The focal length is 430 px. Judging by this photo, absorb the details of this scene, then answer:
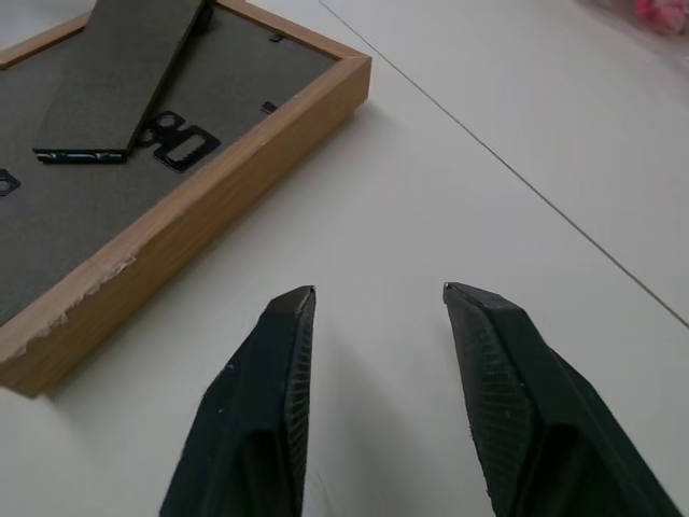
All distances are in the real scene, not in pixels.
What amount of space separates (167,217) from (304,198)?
0.058 metres

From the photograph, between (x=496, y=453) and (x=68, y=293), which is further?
(x=68, y=293)

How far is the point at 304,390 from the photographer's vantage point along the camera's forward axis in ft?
0.255

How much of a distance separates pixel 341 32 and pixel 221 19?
3.01 inches

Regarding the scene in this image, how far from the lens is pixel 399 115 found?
0.206 m

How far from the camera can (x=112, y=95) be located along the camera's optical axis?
16.6cm

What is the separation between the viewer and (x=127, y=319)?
13.8cm

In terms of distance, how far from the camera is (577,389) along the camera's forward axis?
0.062 metres

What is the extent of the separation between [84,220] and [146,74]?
2.88 inches

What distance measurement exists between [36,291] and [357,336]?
9.5cm

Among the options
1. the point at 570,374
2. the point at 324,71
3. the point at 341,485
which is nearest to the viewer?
the point at 570,374

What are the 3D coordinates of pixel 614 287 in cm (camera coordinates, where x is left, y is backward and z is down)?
(-10.2, -15.4, 1.0)

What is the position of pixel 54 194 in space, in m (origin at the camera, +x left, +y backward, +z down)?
(0.097, -0.143, -0.022)

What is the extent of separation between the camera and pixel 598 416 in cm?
5.9

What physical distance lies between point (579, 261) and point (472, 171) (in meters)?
0.057

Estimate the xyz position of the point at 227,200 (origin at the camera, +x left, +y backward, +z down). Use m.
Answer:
(0.039, -0.150, -0.020)

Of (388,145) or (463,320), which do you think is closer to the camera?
(463,320)

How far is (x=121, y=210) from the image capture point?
140mm

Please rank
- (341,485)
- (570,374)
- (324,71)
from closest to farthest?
1. (570,374)
2. (341,485)
3. (324,71)

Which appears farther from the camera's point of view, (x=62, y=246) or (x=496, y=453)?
(x=62, y=246)

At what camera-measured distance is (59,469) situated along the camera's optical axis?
0.379ft

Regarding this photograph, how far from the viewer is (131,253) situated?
124 millimetres
